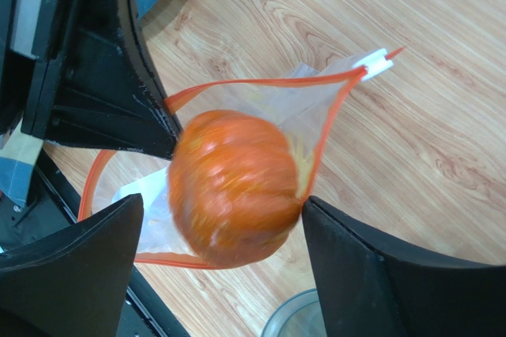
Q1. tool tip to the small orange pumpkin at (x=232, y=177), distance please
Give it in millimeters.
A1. 22 millimetres

